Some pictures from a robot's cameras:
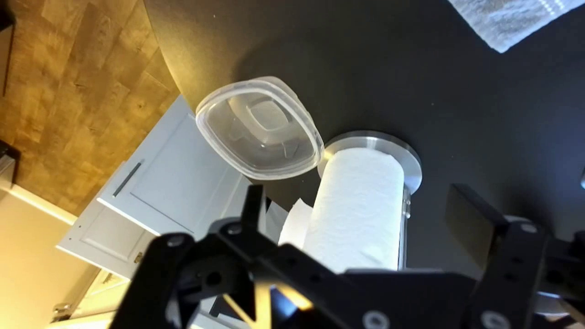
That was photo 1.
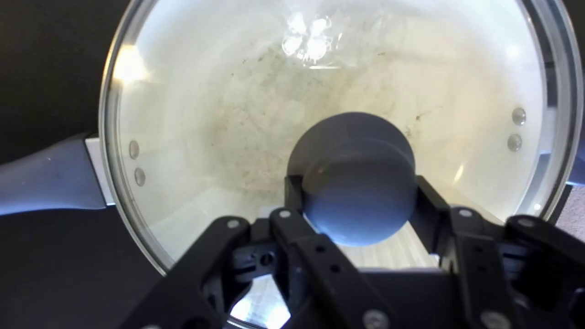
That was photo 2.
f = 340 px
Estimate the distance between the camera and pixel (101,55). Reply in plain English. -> The depth at pixel (101,55) is 24.5 cm.
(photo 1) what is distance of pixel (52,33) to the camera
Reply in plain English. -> The picture puts pixel (52,33) at a depth of 149.0 cm.
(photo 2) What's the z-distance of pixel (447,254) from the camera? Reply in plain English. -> Pixel (447,254) sits 11.3 cm from the camera.
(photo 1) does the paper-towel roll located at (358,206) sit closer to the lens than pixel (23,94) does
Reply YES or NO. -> YES
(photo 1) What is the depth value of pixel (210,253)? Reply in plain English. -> Pixel (210,253) sits 11.2 cm from the camera.
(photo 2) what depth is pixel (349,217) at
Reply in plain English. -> The distance between the lens and pixel (349,217) is 15.1 cm.
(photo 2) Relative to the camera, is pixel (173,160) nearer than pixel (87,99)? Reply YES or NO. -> YES
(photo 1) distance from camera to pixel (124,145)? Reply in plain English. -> The distance from the camera to pixel (124,145) comes out to 202.3 cm.
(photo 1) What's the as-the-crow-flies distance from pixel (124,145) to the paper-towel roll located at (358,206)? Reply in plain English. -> Taking depth into account, pixel (124,145) and the paper-towel roll located at (358,206) are 193.9 cm apart.
